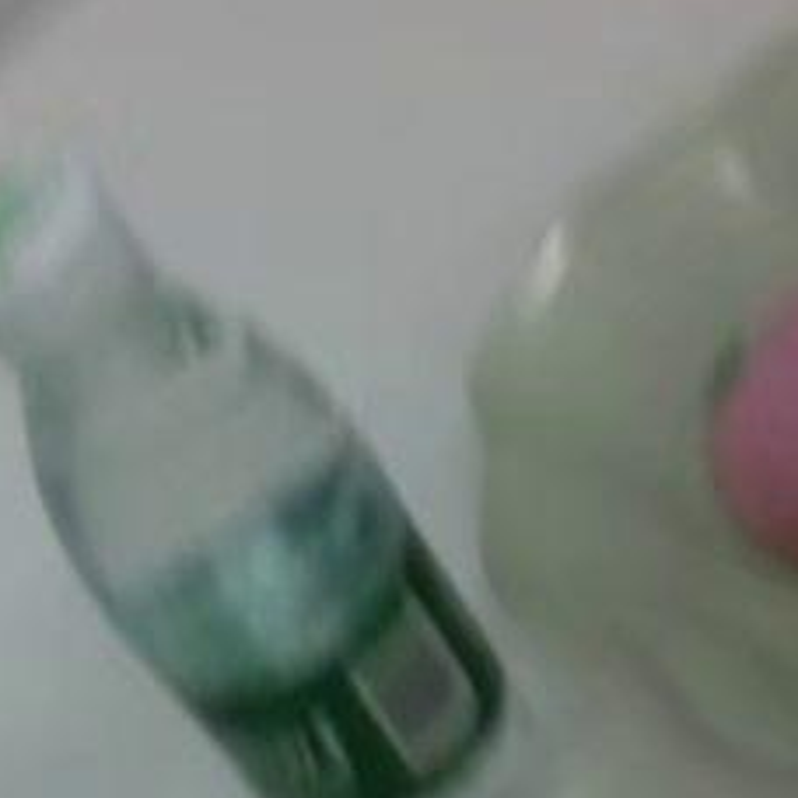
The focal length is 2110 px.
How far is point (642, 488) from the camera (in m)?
0.457
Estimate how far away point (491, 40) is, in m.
0.642
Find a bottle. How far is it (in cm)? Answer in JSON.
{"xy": [229, 519], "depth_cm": 37.1}
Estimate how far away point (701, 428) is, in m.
0.466
